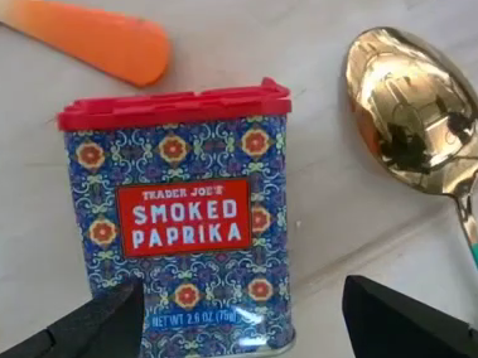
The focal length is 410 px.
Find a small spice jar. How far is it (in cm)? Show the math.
Location: (175, 154)
Edge pixels: (83, 238), (286, 215)
Size in the image = √((286 − 83)² + (238 − 215)²) = 204 px
Physical size ≈ 5.8 cm
Distance = focal length × physical size / size in the image = 410 × 5.8 / 204 = 11.7 cm
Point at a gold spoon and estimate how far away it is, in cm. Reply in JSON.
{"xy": [416, 109], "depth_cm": 14.6}
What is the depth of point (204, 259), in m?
0.119
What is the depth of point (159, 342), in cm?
12.4
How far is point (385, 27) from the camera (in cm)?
14.8
